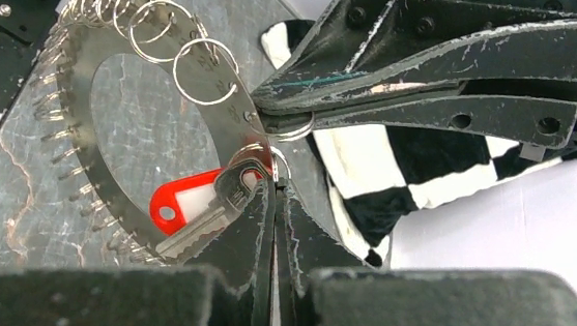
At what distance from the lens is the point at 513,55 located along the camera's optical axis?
0.157m

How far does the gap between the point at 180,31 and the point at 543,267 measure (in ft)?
2.563

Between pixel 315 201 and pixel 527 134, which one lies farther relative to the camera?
pixel 315 201

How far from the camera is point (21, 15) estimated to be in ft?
1.337

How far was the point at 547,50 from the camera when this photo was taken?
0.155 meters

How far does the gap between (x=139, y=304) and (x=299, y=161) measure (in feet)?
2.239

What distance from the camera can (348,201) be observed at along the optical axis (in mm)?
741

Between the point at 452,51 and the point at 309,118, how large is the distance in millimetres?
56

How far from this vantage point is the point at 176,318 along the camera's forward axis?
1.28 inches

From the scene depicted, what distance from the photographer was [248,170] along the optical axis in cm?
15.4

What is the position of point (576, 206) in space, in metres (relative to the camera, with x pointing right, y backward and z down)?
(0.482, -0.758, 0.072)

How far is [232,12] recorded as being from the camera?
0.652m

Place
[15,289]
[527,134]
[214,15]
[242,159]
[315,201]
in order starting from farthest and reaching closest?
1. [315,201]
2. [214,15]
3. [527,134]
4. [242,159]
5. [15,289]

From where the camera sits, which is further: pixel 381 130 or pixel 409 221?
pixel 409 221

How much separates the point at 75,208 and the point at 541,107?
1.328 ft

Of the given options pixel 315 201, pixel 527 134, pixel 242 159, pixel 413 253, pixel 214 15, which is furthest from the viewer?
pixel 413 253

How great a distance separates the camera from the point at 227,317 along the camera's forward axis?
4.5 cm

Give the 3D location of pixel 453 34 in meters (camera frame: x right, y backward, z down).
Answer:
(0.065, -0.175, -0.051)

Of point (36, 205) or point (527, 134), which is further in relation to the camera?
point (36, 205)

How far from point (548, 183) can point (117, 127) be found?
28.51 inches

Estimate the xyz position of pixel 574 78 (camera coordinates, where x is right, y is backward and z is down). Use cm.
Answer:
(10.2, -15.9, -3.0)

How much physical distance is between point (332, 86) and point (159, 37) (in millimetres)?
65

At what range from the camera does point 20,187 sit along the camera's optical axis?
395 millimetres
